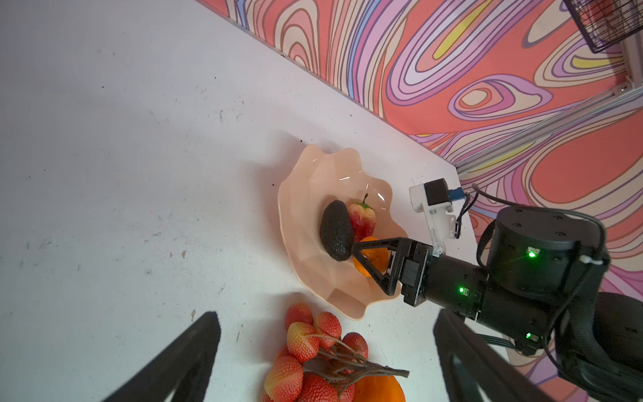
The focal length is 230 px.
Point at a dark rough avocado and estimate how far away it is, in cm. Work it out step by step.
Pixel: (336, 228)
Edge pixels: (320, 236), (352, 226)
Apparent span = sqrt((352 - 320)^2 + (236 - 226)^2) = 34 px
Actual span: about 5.2 cm
Distance from the camera = focal length * actual span / apparent span = 230 * 5.2 / 34 = 35.2 cm
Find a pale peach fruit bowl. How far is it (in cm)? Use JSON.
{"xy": [327, 178], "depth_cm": 39.5}
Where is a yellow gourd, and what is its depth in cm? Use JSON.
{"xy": [373, 388], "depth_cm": 28.4}
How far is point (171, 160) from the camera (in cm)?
28.8
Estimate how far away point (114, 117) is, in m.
0.268
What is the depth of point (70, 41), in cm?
26.9
